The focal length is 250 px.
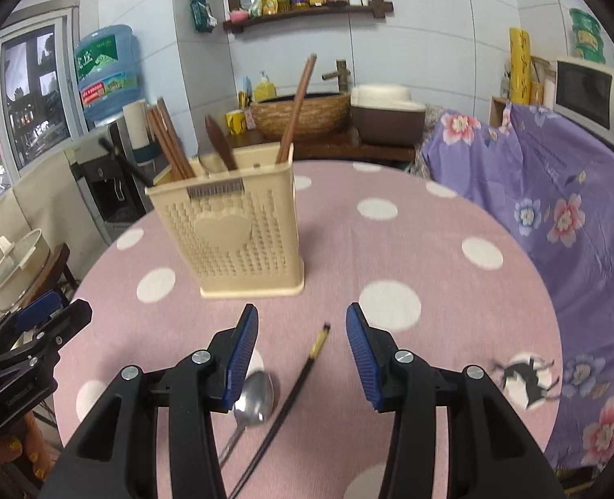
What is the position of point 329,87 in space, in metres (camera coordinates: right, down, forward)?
(0.107, -0.750, 0.975)

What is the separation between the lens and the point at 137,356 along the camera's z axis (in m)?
0.23

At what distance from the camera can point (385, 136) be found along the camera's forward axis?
649 mm

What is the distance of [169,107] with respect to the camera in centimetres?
76.9

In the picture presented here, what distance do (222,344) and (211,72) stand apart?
1168 millimetres

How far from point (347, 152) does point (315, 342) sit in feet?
2.07

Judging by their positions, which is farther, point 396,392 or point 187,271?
point 187,271

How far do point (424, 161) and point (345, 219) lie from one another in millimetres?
458

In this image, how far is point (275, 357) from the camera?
0.23m

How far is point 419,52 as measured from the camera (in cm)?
76.3

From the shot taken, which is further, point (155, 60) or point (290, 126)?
point (155, 60)

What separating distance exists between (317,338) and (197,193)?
0.582 feet

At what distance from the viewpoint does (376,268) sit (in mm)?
309

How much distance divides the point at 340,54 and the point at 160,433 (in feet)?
4.26

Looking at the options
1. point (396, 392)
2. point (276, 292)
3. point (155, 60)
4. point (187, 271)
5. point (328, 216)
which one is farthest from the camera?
point (155, 60)

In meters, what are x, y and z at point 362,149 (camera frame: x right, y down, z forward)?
(0.170, -0.302, 0.700)

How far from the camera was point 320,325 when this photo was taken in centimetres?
25.3

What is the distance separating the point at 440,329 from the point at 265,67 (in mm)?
1249

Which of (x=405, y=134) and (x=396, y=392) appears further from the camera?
(x=405, y=134)

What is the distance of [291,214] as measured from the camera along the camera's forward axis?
0.734 ft

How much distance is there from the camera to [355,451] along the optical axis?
15.0 cm

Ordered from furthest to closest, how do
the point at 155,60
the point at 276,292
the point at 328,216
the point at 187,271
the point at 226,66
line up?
the point at 226,66
the point at 155,60
the point at 328,216
the point at 187,271
the point at 276,292

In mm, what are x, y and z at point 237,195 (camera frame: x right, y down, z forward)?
(-59, -46, 203)
